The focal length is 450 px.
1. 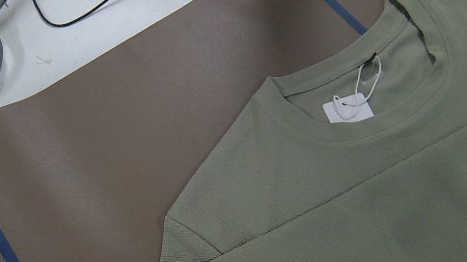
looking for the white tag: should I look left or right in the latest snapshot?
Right.
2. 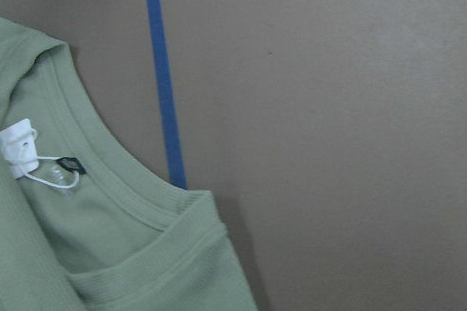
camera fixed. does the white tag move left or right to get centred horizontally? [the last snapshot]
Right.
